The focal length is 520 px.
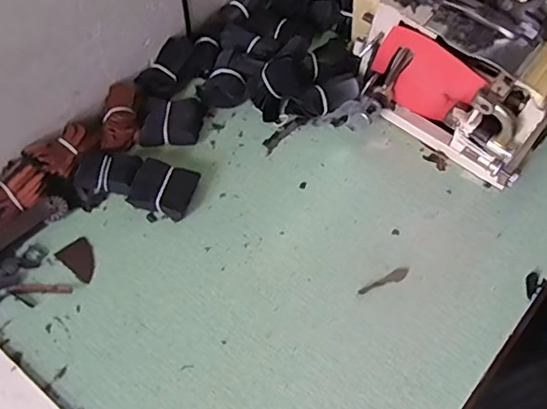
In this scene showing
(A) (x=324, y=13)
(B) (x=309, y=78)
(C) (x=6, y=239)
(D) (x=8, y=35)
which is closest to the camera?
(D) (x=8, y=35)

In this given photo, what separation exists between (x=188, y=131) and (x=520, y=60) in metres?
0.386

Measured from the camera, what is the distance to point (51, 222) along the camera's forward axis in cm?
59.6

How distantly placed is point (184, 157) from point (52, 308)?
234mm

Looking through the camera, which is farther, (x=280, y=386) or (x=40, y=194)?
(x=40, y=194)

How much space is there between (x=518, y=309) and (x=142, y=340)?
0.416 meters

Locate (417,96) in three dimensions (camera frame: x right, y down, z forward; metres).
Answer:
(0.180, -0.136, 0.656)

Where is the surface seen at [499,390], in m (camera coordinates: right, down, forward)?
(0.268, 0.220, 0.606)

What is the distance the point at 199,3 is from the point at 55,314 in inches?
17.27

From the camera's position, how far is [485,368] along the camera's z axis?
1.784 ft

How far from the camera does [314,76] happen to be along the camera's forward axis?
68.4 centimetres

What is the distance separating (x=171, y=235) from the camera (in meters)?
0.598

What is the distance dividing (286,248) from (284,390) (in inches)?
6.30

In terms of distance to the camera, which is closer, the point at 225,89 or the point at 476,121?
the point at 476,121

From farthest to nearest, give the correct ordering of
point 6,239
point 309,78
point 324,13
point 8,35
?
point 324,13, point 309,78, point 6,239, point 8,35

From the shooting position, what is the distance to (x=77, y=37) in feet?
1.836

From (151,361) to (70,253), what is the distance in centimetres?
15.8

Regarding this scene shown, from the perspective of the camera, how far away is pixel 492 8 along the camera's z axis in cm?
56.8

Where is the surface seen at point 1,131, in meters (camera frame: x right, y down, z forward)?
(-0.291, -0.078, 0.556)

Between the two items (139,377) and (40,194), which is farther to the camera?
(40,194)

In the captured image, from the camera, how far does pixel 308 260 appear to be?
0.594m

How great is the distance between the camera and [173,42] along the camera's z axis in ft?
2.259

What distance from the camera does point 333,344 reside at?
1.806 feet
